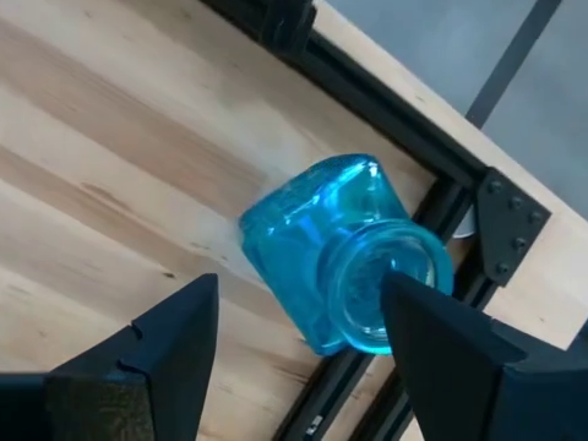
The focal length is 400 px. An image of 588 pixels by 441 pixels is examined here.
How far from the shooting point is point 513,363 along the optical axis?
62 mm

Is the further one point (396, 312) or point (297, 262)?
point (297, 262)

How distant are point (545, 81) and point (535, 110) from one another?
0.097 metres

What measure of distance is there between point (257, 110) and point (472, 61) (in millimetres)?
1243

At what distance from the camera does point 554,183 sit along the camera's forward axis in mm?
1444

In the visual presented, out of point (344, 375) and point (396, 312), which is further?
point (344, 375)

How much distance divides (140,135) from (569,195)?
1.642m

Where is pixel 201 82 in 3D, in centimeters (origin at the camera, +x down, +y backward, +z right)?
(-8.0, -22.7, -5.4)

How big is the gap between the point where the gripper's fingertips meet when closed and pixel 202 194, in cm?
14.6

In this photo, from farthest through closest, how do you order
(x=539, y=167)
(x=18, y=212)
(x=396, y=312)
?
1. (x=539, y=167)
2. (x=18, y=212)
3. (x=396, y=312)

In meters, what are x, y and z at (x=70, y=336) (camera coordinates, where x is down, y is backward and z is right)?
(0.071, -0.231, -0.136)

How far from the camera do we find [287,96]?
243 millimetres

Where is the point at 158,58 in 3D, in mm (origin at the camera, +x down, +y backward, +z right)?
(-91, -217, -76)

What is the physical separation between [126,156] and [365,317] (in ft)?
0.536

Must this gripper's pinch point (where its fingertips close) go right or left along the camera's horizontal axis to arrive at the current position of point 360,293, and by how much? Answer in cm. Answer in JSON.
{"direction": "right", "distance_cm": 2.1}

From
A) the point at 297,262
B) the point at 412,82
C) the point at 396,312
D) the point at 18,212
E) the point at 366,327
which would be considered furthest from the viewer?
the point at 412,82

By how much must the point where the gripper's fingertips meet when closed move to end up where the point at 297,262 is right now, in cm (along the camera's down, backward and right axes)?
(-0.1, -5.7, -0.1)

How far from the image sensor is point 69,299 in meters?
0.227

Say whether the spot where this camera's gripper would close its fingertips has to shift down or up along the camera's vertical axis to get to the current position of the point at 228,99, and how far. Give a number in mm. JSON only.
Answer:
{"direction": "up", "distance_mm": 90}

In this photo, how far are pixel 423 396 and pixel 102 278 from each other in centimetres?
20.4

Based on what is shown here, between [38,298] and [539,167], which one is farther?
[539,167]

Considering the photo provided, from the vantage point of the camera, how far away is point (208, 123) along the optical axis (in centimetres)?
23.2

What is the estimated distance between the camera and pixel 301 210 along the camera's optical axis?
0.163 m

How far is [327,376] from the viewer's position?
10.81 inches

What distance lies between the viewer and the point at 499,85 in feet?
4.281

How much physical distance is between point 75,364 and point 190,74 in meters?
0.199

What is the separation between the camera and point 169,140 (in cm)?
22.8
